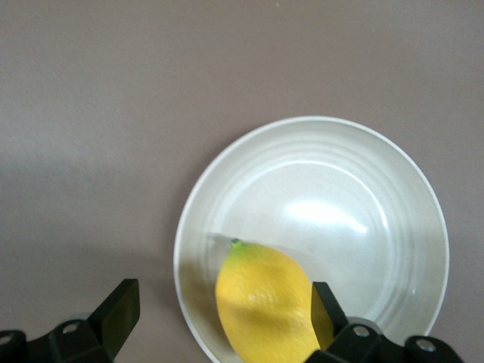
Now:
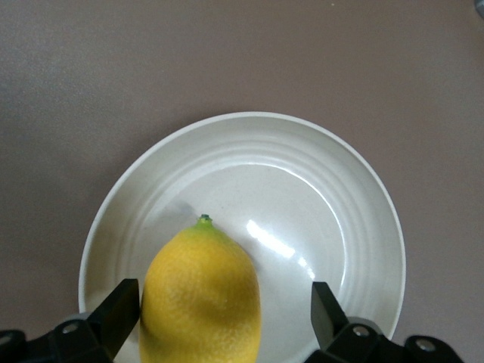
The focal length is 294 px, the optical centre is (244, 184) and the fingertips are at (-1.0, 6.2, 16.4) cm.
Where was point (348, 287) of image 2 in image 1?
[394, 233]
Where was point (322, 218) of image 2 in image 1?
[347, 186]
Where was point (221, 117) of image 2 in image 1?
[231, 147]
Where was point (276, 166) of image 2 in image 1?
[291, 162]
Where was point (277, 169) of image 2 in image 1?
[292, 164]
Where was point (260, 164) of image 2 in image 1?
[277, 166]
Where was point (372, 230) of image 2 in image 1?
[394, 177]
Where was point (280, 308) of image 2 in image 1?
[344, 275]
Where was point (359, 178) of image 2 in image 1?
[364, 141]
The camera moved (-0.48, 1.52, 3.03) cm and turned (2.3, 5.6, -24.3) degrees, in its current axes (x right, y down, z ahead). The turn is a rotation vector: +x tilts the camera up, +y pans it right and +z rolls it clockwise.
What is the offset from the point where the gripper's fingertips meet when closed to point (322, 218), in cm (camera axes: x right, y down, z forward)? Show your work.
Same point in image 1: (347, 186)
Lens distortion: small
Corrected for the turn = (347, 186) rotated by (-2.3, -5.6, 24.3) degrees = (305, 233)
Shift in x = 305 - 322 = -17 px
Pixels from centre = 305 - 244 = 61 px
Depth = (focal length * move right - pixels from centre * move ahead) / shift = (294 * (-0.48) - 61 * 3.03) / (-17) = (-141.12 - 184.83) / (-17) = -325.95 / (-17) = 19.2 cm
Right of the camera = (x - centre x) * depth / focal length = (322 - 244) * 19.2 / 294 = 5.1 cm
Down from the camera = (y - centre y) * depth / focal length = (218 - 184) * 19.2 / 294 = 2.2 cm
From the fingertips = (right, down, depth) - fingertips = (5.1, 2.2, 19.2) - (-1.0, 6.2, 16.4) = (6.1, -4.0, 2.8) cm
Between the fingers? no
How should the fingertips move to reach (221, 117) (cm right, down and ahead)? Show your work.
Same point in image 1: (231, 147)
Lens distortion: small
Corrected for the turn = (231, 147) rotated by (-2.3, -5.6, 24.3) degrees = (217, 150)
Shift in y = 150 - 117 = 33 px
Pixels from centre = 150 - 184 = -34 px
Depth = (focal length * move down - pixels from centre * move ahead) / shift = (294 * 1.52 - (-34) * 3.03) / 33 = (446.88 - (-103.02)) / 33 = 549.9 / 33 = 16.7 cm
Right of the camera = (x - centre x) * depth / focal length = (221 - 244) * 16.7 / 294 = -1.3 cm
Down from the camera = (y - centre y) * depth / focal length = (117 - 184) * 16.7 / 294 = -3.8 cm
From the fingertips = (right, down, depth) - fingertips = (-1.3, -3.8, 16.7) - (-1.0, 6.2, 16.4) = (-0.3, -10.0, 0.3) cm
Between the fingers? no
